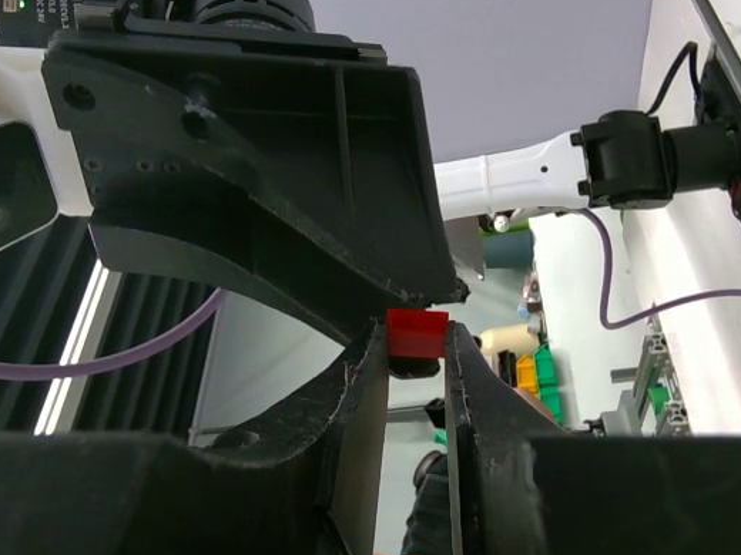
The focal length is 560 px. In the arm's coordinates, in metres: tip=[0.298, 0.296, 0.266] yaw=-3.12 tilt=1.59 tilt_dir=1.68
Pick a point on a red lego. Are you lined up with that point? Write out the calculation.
Red lego: pixel (418, 332)
Going straight down, the gripper lands: right of the picture
Gap right in the picture ≈ -0.008 m
Gap up in the picture ≈ 0.005 m
Picture right, in the arm's axes = (cos(yaw), sin(yaw)) = (cos(-3.12), sin(-3.12)) = (-1.000, -0.022)
Picture up, in the arm's axes = (-sin(yaw), cos(yaw)) = (0.022, -1.000)
Move = gap right × picture right + gap up × picture up = -0.008 × (-1.000, -0.022) + 0.005 × (0.022, -1.000) = (0.008, -0.005) m
Goal = tip + move = (0.298, 0.296) + (0.008, -0.005) = (0.306, 0.291) m
Distance to move = √(0.008² + (-0.005)²) = 0.009 m
Lined up (within 0.02 m)? 0.009 < 0.02, so yes
